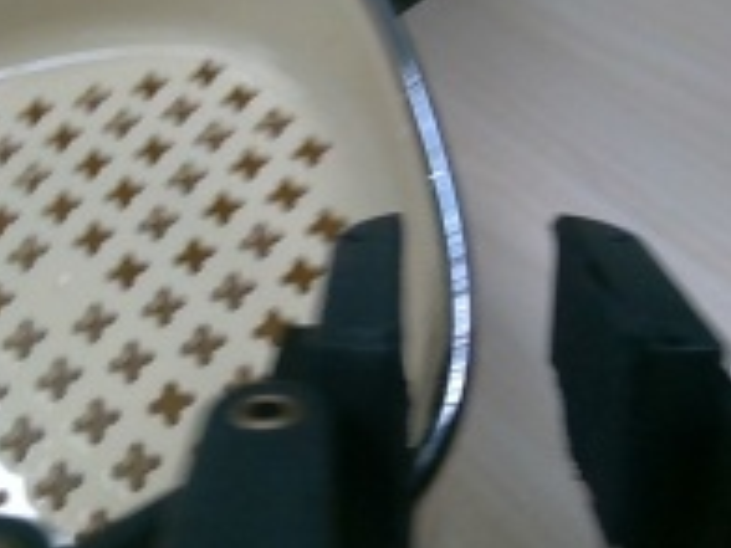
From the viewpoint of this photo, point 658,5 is 30.3 cm away.
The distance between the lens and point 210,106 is 17.6 cm.
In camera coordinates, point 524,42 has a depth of 30.1 cm.
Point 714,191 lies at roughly 26.0 cm from the camera.
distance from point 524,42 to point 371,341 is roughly 25.1 cm
